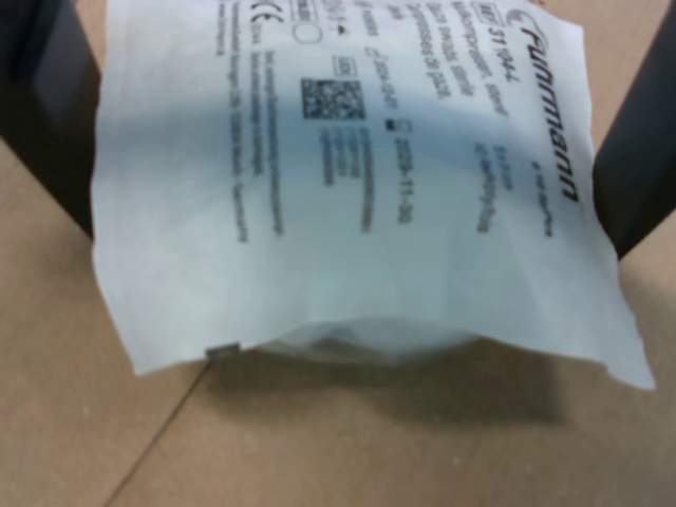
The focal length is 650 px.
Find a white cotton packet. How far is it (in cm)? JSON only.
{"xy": [360, 174], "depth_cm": 8.4}
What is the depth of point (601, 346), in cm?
8.8
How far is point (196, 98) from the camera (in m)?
0.090
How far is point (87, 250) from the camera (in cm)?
11.8
